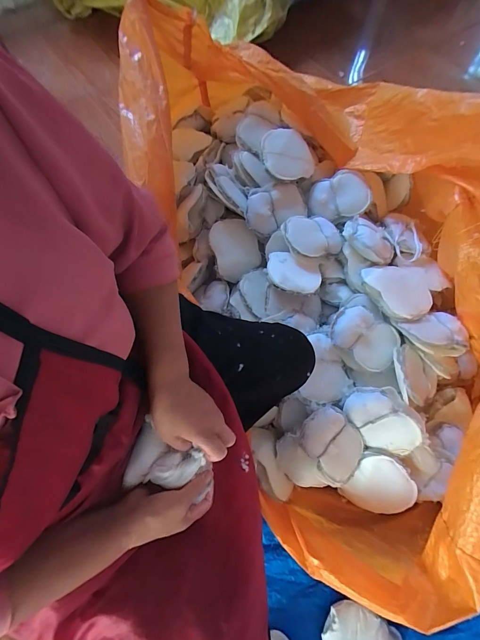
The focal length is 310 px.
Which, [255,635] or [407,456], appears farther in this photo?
[407,456]

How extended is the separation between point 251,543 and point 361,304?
594mm

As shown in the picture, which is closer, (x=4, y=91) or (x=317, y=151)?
(x=4, y=91)

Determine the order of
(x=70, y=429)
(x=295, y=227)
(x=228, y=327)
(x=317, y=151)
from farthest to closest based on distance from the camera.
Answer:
(x=317, y=151)
(x=295, y=227)
(x=228, y=327)
(x=70, y=429)

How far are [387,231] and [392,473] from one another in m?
0.637

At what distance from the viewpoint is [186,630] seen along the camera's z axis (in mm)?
359

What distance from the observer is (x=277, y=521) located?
70.1 cm

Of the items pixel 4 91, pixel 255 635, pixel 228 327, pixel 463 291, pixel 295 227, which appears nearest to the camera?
pixel 4 91

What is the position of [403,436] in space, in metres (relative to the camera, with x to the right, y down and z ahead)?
(0.374, 0.266, 0.706)

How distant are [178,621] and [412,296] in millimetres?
751

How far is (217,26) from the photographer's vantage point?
46.43 inches

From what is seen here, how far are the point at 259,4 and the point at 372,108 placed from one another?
70.4cm

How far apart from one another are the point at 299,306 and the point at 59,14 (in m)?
1.737

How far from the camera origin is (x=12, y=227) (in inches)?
7.61

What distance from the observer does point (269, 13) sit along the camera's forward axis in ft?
4.104

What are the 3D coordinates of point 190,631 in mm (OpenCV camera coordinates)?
(-57, 362, 359)

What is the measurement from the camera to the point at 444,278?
0.843 meters

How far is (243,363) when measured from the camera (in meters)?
0.541

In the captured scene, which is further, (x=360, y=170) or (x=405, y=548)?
(x=360, y=170)

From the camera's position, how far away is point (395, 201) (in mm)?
1073

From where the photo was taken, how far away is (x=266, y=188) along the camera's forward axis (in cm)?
86.6

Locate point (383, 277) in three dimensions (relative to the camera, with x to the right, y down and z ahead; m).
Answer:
(0.357, -0.105, 0.772)

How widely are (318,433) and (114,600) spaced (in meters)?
0.463
